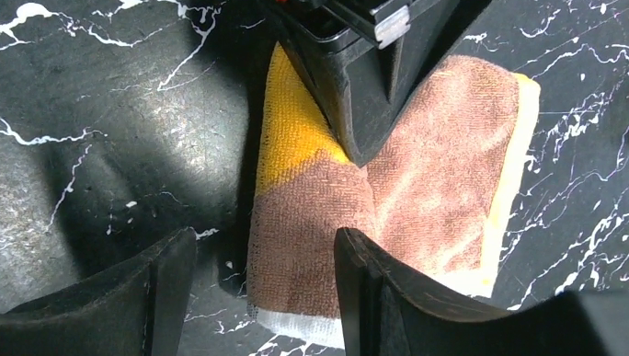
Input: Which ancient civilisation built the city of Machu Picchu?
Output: The Inca civilisation built Machu Picchu.
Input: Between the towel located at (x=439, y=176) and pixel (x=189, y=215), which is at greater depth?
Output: the towel located at (x=439, y=176)
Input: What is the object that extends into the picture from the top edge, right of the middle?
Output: It is a black mechanical gripper.
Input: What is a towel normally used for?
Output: A towel is normally used for drying or wiping things.
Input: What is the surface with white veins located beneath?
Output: The surface with white veins is beneath a brown and yellow towel.
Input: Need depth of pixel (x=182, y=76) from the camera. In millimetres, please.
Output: about 157 mm
